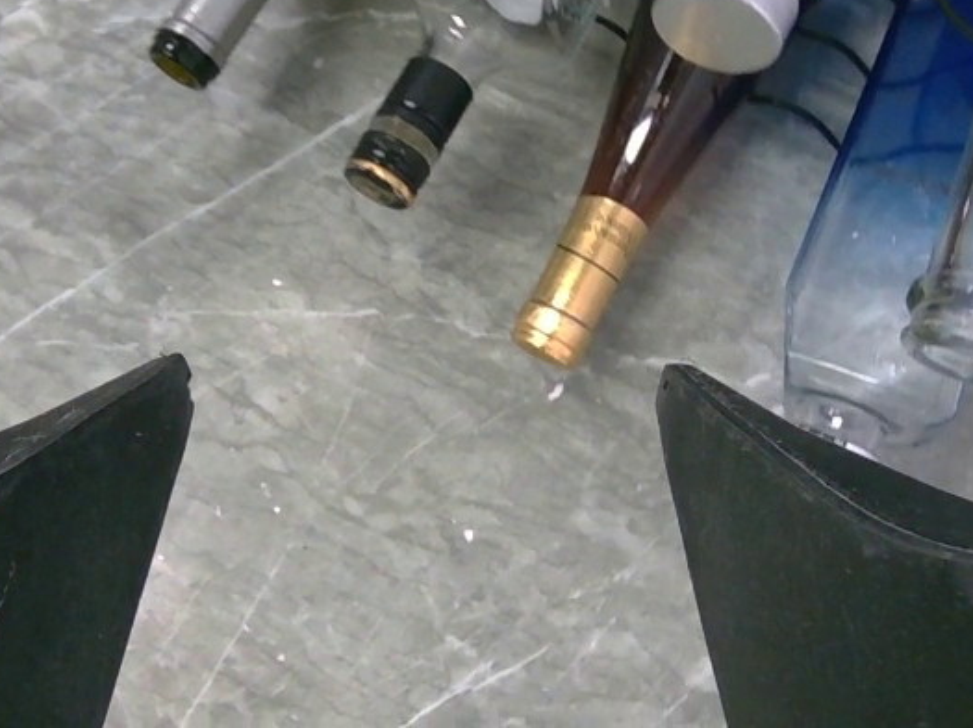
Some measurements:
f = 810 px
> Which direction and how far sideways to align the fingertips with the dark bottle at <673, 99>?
9.1 centimetres to the right
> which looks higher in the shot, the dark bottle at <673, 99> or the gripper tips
the dark bottle at <673, 99>
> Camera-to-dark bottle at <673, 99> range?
~30.9 centimetres
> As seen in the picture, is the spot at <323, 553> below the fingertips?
yes
